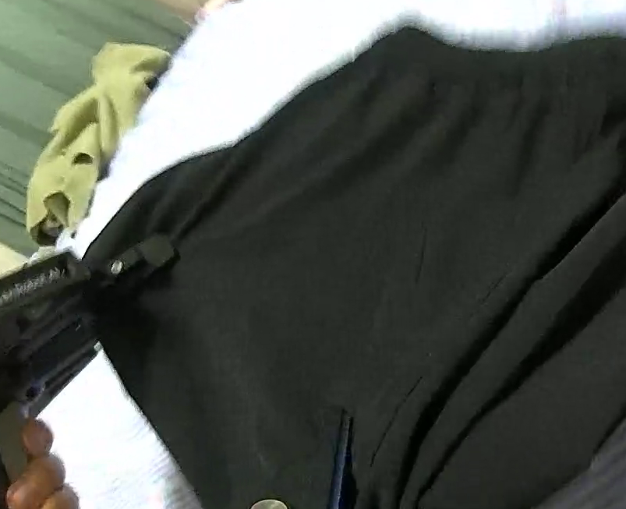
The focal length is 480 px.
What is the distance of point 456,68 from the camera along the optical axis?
0.239 metres

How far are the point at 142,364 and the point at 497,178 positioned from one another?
0.182 meters

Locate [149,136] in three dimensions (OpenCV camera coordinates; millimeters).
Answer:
(-283, -202, 774)

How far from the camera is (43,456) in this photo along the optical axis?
160 mm

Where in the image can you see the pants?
[408, 237]

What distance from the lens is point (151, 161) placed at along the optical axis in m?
0.680

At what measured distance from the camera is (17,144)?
1.846m

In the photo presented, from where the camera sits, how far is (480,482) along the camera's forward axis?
0.258 ft

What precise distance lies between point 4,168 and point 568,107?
2.283 m

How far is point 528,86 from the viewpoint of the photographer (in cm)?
20.1

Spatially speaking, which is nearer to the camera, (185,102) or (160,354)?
(160,354)

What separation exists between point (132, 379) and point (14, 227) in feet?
7.711

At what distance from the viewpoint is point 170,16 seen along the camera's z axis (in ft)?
5.528

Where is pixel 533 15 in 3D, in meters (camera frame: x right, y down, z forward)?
(0.134, -0.155, 0.255)

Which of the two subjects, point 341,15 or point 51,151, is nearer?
point 341,15

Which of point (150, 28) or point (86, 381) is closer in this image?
point (86, 381)

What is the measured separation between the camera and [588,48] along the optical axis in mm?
183

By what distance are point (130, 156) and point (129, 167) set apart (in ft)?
0.174
